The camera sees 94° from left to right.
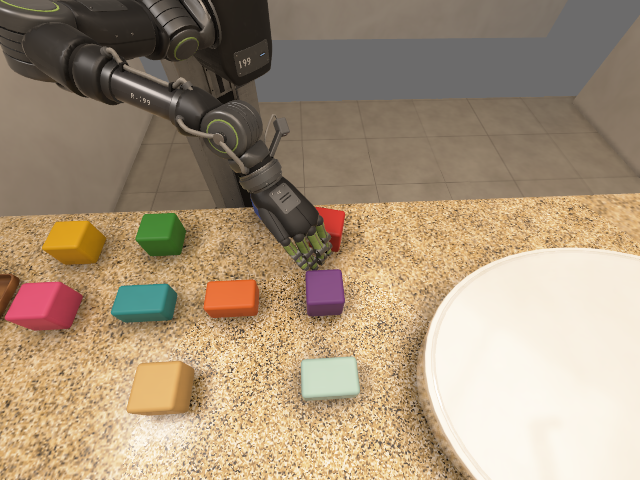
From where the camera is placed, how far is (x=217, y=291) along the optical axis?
47.3 cm

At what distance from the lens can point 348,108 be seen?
2310 millimetres

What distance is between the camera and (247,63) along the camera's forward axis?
28.33 inches

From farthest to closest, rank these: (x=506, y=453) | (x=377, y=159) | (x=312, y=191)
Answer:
1. (x=377, y=159)
2. (x=312, y=191)
3. (x=506, y=453)

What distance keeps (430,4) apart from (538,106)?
1.384 m

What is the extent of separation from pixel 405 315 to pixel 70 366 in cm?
53.1

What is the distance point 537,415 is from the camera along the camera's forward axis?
348mm

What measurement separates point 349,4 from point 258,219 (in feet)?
9.863

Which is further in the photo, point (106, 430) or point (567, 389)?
point (106, 430)

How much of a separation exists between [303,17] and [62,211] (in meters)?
2.622

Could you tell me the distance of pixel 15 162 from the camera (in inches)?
44.98

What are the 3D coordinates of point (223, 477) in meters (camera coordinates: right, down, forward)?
(-0.124, 0.306, 0.381)

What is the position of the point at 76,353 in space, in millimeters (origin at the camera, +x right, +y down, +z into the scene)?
(-379, 177, 461)

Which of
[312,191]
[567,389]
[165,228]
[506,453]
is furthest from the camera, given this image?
[312,191]

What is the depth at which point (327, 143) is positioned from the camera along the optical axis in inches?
81.80

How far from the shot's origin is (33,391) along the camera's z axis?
0.431 m

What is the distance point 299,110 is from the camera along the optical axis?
7.498 feet

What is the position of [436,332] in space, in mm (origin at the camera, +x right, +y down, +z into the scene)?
(157, 124, 398)

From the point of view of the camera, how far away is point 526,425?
0.343 metres

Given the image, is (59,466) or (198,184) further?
(198,184)

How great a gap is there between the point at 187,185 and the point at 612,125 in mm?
2936

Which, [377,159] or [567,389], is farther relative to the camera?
[377,159]

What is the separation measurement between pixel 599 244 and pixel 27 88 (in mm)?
1955
